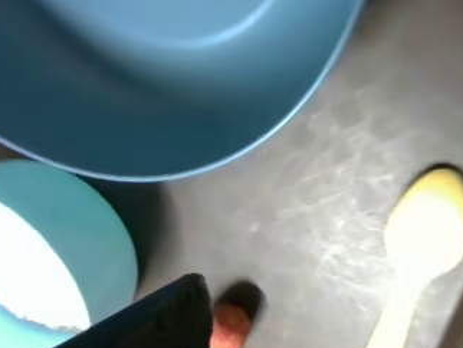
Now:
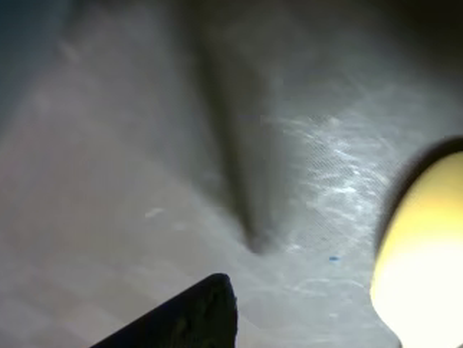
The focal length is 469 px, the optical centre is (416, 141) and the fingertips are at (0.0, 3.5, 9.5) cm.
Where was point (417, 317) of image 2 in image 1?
[409, 256]
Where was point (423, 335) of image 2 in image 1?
[410, 270]
